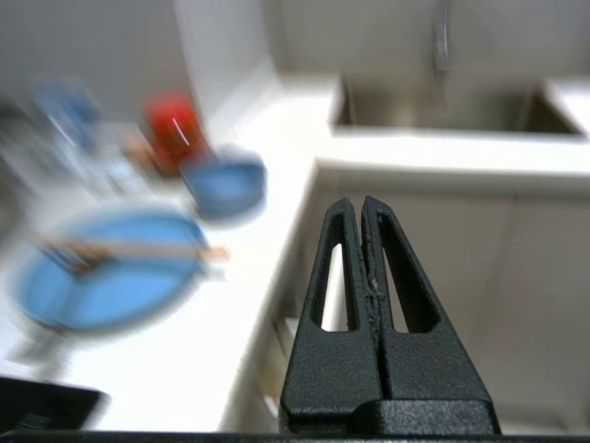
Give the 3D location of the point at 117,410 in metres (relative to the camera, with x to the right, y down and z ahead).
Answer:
(-0.152, 0.163, 0.348)

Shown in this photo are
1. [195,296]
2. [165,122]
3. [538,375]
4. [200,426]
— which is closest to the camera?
[200,426]

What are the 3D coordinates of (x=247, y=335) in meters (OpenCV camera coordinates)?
(-0.047, 0.113, 0.398)

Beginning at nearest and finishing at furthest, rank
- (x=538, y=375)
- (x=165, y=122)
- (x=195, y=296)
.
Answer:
(x=195, y=296) < (x=165, y=122) < (x=538, y=375)

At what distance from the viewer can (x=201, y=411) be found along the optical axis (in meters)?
0.338

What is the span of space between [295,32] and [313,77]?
22.5 centimetres

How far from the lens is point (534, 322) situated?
87.7 cm

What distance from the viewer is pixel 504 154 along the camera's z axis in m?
0.692

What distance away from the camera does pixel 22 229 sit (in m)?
0.607

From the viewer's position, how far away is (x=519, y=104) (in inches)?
40.40

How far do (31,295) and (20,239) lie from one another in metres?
0.170

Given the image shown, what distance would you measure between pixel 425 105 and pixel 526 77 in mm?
256

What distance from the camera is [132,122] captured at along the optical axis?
29.55 inches

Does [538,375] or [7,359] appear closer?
[7,359]

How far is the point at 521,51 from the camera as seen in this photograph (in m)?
1.104

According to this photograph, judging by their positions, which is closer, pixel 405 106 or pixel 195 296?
pixel 195 296

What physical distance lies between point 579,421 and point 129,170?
52.77 inches

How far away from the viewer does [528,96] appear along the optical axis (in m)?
1.010

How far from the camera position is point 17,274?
518mm

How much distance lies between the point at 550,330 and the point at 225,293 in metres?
0.816

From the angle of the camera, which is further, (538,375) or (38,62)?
(538,375)

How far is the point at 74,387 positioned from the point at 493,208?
688 millimetres

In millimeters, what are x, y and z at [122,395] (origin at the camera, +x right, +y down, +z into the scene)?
(-153, 154, 360)
